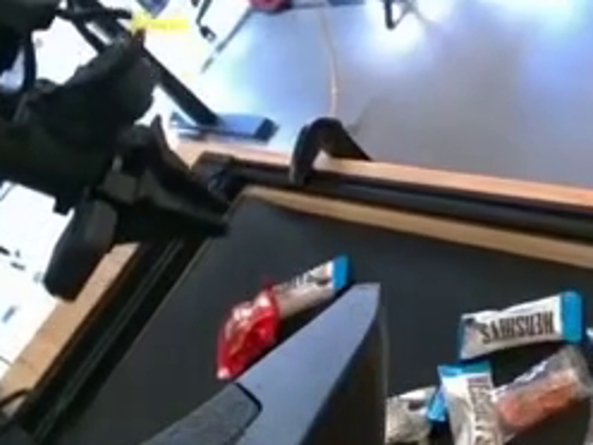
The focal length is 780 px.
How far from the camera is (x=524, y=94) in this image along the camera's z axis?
6.490 ft

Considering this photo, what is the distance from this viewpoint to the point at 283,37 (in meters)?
3.10

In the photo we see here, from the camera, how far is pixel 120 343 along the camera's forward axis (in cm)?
76.5

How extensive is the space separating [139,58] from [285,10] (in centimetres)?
285.5

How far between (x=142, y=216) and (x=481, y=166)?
1525 millimetres

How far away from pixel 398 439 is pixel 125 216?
219 mm

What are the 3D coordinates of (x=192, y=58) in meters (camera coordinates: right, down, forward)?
(-0.431, -0.708, 3.418)

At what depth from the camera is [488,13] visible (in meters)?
2.31

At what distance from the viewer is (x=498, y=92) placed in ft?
6.75

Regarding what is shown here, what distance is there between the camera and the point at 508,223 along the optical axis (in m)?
0.54

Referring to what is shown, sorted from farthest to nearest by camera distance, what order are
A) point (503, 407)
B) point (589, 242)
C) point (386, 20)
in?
point (386, 20) > point (589, 242) > point (503, 407)

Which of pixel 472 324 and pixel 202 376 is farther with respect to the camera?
pixel 202 376

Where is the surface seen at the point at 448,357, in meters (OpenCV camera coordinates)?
(0.103, 0.091, 0.515)

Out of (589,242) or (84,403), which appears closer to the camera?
(589,242)

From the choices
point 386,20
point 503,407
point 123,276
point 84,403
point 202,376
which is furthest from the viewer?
point 386,20

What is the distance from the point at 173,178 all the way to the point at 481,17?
2005 millimetres

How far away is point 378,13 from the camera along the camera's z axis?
8.969 ft

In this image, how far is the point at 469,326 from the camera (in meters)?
0.51

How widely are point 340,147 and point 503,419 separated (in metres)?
0.37

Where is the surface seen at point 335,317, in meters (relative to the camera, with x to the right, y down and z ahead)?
(0.005, 0.011, 0.091)

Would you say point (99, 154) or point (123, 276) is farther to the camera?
point (123, 276)

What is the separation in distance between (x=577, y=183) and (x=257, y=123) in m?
1.32

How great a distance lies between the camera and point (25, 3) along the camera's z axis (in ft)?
1.40
